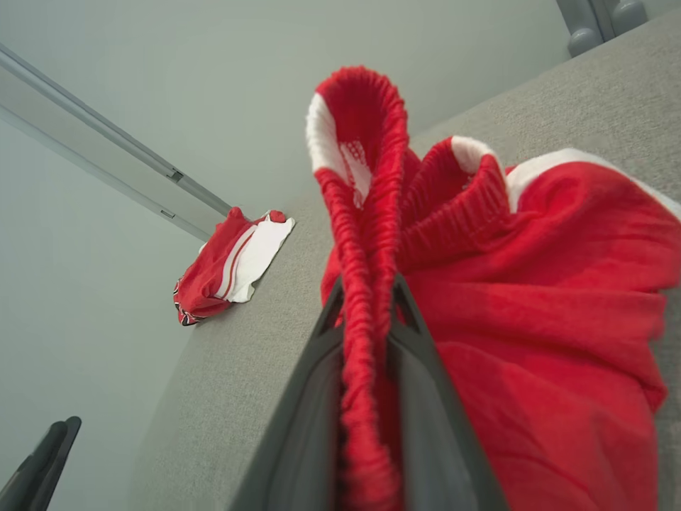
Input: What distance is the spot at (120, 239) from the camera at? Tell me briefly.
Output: 32.5 inches or so.
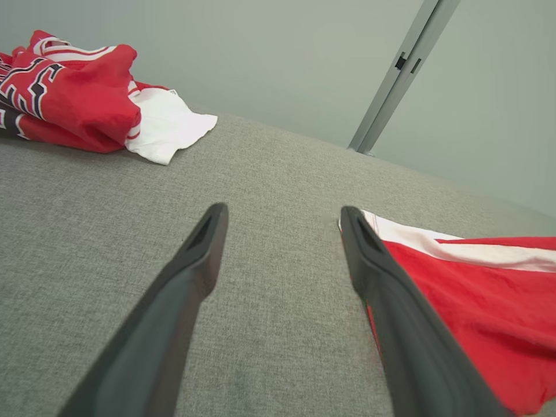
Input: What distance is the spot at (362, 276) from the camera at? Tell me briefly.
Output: 3.5 inches or so.
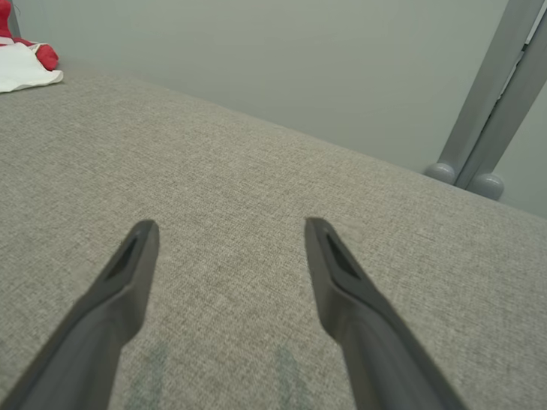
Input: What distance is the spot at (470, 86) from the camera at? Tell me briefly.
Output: 18.4 inches or so.
